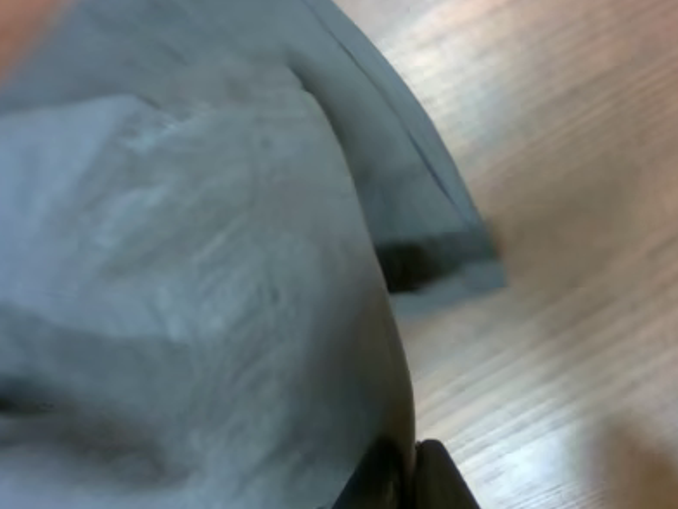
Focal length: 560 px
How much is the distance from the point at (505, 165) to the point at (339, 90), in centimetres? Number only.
9.7

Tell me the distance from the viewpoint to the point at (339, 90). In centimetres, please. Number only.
30.2

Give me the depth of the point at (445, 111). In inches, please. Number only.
11.6

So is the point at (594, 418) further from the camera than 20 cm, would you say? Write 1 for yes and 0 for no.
1

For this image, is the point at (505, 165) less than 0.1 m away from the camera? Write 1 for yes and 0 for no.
0

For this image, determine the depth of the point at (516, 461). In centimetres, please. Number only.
32.5

